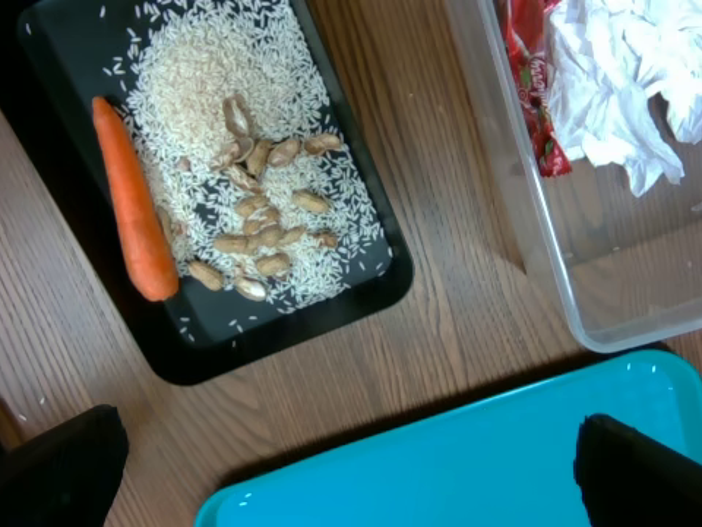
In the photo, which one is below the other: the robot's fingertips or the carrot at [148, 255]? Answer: The robot's fingertips appear below the carrot at [148, 255] in the photo.
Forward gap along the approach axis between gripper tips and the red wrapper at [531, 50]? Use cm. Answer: 22.8 cm forward.
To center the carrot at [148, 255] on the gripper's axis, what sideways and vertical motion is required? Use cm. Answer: In the gripper's frame, pointing the fingers straight at the carrot at [148, 255] calls for a shift of 13.3 cm to the left and 5.8 cm down.
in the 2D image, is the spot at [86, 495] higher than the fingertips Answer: No.
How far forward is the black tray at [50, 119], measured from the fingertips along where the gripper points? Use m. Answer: Still 0.241 m.
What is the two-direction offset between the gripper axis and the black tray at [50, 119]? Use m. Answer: Aligning the claw with the black tray at [50, 119] in the gripper frame takes 0.194 m to the left and 0.023 m up.
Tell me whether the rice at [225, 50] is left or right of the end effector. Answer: Left, no doubt.
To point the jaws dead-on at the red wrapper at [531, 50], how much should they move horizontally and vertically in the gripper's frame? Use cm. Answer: Shift 10.3 cm to the right and 6.4 cm up.
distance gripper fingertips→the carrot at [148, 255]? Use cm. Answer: About 25.4 cm straight-line.
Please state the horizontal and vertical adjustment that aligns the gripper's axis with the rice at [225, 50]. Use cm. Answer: The sideways and vertical offset from the gripper's axis to the rice at [225, 50] is 8.0 cm to the left and 6.3 cm up.
